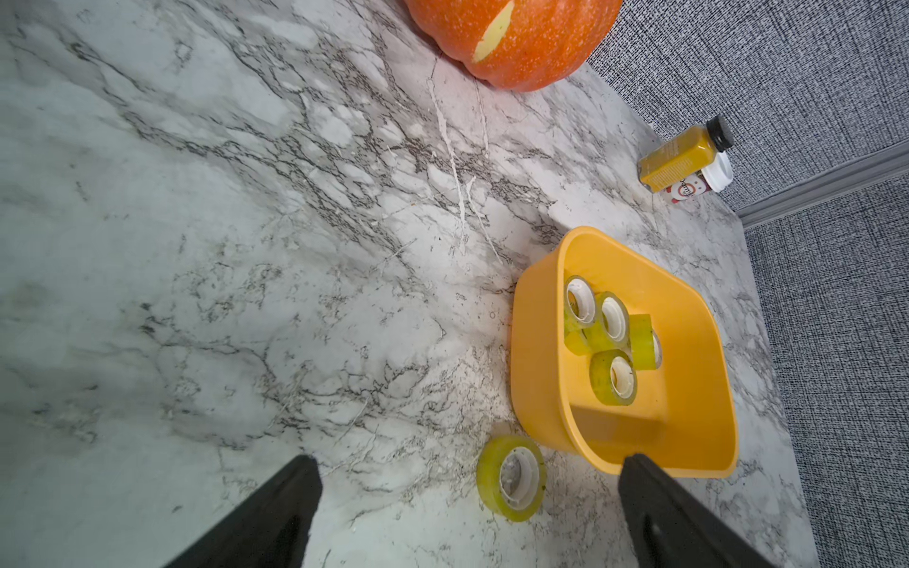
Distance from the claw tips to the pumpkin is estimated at 0.276m.
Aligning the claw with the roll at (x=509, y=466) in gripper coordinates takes 0.032m to the right and 0.115m down.
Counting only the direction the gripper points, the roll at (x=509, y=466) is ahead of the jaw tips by 0.083m.
